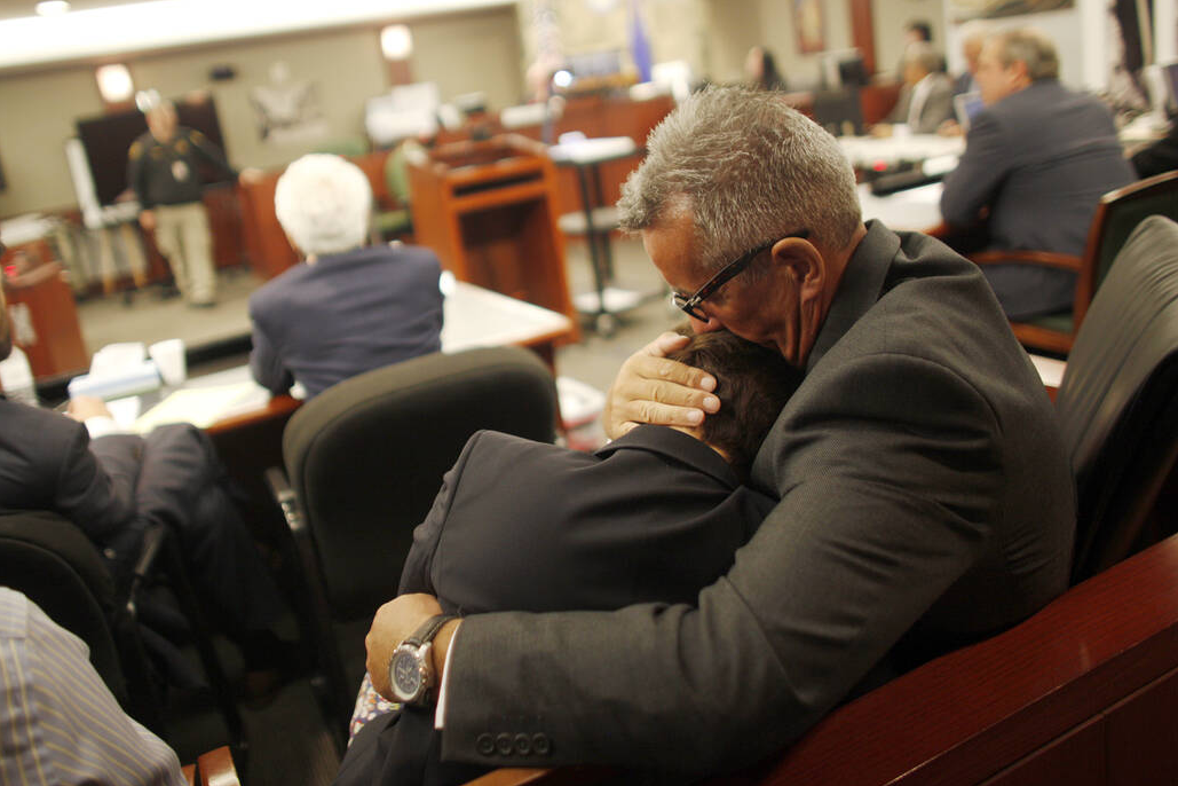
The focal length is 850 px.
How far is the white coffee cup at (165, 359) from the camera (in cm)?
246.7
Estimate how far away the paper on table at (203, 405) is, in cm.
228.3
